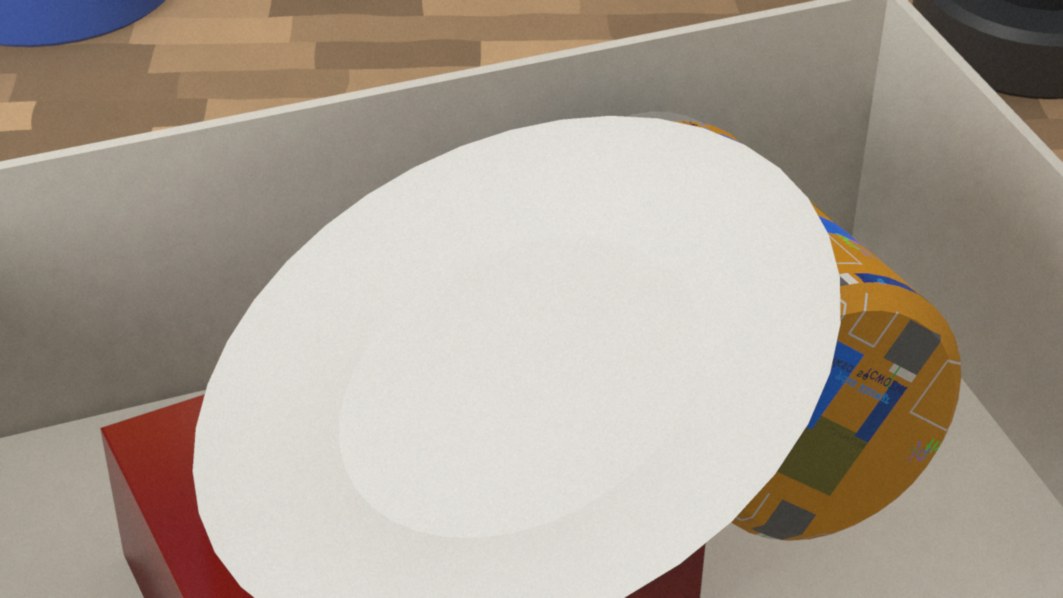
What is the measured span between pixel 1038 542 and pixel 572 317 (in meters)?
0.201

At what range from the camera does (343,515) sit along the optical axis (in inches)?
22.30

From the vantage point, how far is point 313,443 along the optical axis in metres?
0.591

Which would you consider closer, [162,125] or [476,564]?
[476,564]

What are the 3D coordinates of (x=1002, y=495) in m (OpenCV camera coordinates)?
(0.167, 0.070, 0.696)

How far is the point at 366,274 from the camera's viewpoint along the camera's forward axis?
630mm

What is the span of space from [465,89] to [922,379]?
0.653 ft

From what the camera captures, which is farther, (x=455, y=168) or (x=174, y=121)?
(x=174, y=121)

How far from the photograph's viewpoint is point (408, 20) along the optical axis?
3.061ft

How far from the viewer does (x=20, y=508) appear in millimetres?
686

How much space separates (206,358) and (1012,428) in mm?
296

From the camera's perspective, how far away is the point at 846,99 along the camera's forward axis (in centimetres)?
75.6

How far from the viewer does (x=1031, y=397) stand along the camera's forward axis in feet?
2.284

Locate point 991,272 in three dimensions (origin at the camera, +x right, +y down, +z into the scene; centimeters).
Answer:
(16.5, -0.9, 70.4)

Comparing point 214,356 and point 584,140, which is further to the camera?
point 214,356

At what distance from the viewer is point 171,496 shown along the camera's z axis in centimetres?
60.7

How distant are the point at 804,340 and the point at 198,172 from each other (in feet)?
0.772
